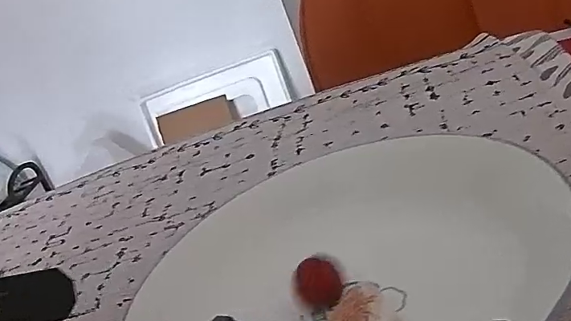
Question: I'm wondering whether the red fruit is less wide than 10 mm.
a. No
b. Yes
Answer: a

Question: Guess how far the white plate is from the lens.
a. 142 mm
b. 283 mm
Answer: b

